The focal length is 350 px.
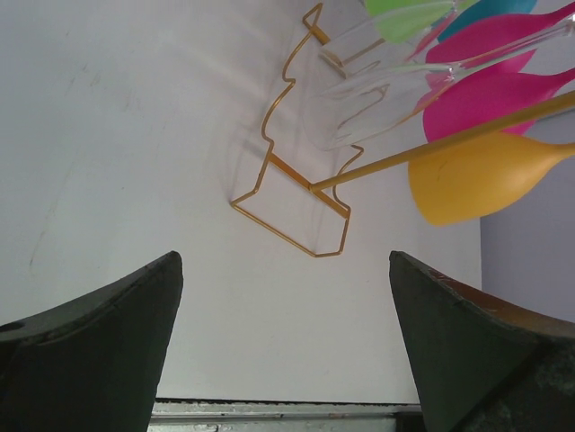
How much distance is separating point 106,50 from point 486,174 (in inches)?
14.84

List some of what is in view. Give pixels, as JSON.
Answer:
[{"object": "wine glass rack", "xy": [377, 165]}]

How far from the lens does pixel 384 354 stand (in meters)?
0.56

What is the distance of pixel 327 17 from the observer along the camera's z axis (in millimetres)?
596

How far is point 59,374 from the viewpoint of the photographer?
0.07m

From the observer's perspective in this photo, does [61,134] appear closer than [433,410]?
No

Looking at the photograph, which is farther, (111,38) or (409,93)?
(111,38)

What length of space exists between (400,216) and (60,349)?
633 mm

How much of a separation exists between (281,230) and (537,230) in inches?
28.66

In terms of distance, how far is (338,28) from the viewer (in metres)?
0.61

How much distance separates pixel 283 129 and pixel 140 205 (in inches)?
8.96

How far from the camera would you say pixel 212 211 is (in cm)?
39.2

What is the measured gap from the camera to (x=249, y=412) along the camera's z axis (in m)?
0.38

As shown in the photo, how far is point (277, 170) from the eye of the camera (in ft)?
1.53

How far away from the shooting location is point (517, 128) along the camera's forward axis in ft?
1.05

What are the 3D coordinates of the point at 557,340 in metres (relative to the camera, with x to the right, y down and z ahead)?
(0.044, 0.020, 0.057)

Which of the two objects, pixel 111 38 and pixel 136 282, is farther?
pixel 111 38

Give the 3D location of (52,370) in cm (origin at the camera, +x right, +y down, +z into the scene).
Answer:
(-4.6, 3.0, 6.8)
